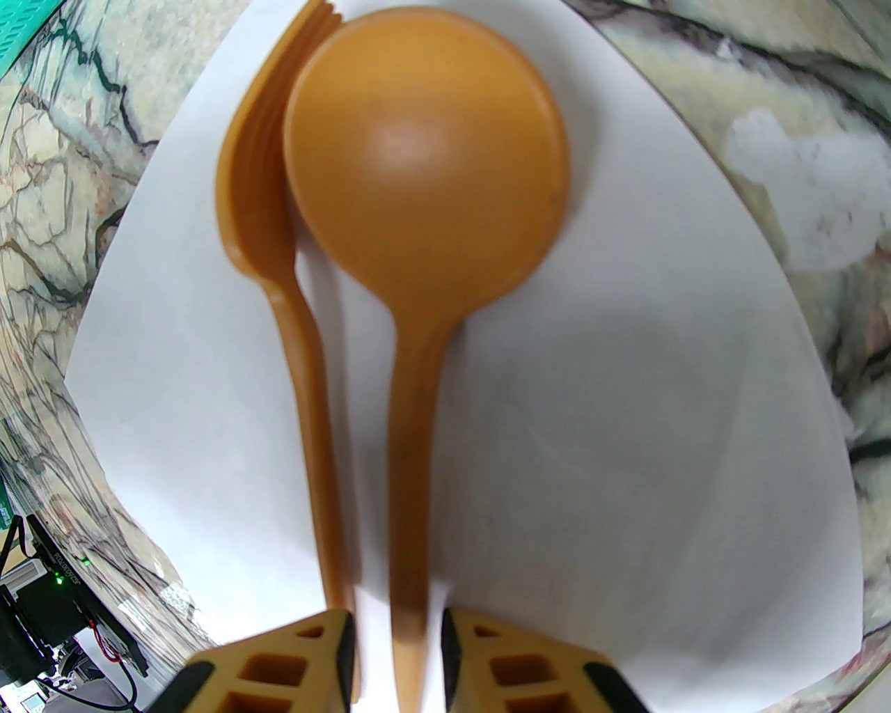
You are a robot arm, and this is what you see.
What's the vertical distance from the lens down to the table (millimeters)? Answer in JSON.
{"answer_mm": 68}
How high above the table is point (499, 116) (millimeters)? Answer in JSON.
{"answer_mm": 16}
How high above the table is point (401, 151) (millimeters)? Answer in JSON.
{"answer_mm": 16}
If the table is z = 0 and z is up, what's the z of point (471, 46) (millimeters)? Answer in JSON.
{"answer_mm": 18}
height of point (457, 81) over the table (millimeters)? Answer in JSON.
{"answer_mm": 17}
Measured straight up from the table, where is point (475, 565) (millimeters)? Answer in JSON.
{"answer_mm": 0}
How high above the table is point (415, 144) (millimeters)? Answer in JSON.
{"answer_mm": 16}
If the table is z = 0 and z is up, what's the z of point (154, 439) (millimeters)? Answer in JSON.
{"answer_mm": 0}
